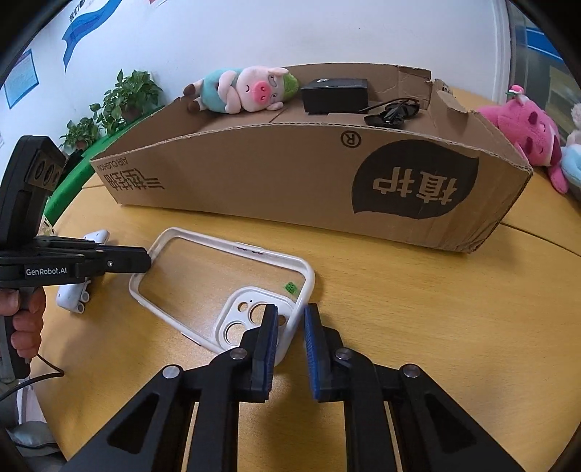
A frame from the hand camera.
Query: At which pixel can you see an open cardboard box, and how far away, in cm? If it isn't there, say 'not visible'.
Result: [254, 163], 12.8 centimeters
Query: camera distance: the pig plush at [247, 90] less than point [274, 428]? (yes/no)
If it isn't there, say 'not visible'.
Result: no
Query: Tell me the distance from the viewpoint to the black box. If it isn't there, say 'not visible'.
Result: 26.6 centimeters
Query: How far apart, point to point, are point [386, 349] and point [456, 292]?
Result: 6.4 centimeters
